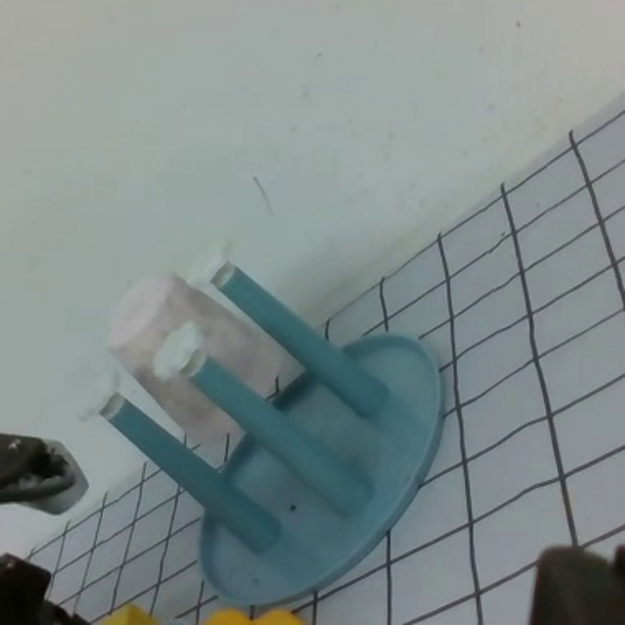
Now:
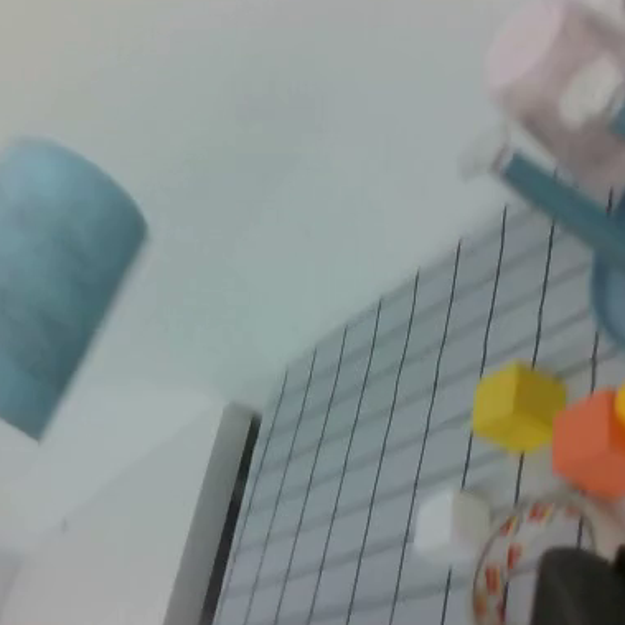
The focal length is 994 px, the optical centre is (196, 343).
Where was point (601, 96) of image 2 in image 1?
[185, 356]
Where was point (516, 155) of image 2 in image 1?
[127, 406]
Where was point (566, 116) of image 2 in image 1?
[157, 370]
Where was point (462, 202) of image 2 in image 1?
[108, 455]
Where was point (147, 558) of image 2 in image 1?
out of view
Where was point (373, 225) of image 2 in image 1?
hidden
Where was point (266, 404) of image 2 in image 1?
out of view
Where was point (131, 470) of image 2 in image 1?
out of view
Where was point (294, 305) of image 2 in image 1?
out of view
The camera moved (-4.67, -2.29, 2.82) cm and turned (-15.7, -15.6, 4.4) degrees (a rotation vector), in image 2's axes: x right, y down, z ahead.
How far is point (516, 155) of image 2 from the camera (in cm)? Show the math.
Match in image 1: (127, 406)
Lens distortion: small
With the camera's turn undone = (127, 406) rotated by (15.7, 15.6, -4.4) degrees = (398, 122)
Parallax in x = 398 - 516 = -118 px
Pixels from centre = 398 - 196 = 202 px
Depth = (focal length * move right - pixels from centre * move ahead) / parallax = (994 * (-4.67) - 202 * 2.82) / (-118) = (-4641.98 - 569.64) / (-118) = -5211.62 / (-118) = 44.2 cm
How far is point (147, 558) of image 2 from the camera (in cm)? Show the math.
Match in image 1: out of view, so can't triangulate
Depth by eye ≈ 89.1 cm
